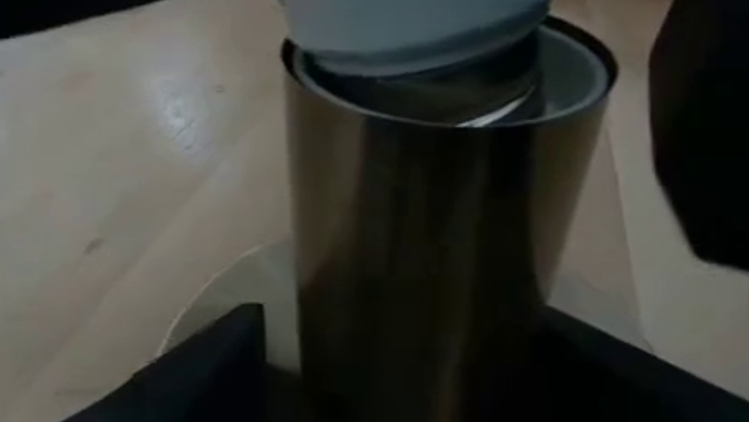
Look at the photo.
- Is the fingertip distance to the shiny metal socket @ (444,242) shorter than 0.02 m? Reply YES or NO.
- NO
